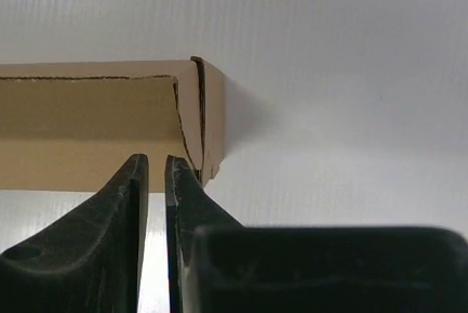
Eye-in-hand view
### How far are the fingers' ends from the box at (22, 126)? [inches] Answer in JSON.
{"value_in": 2.7}

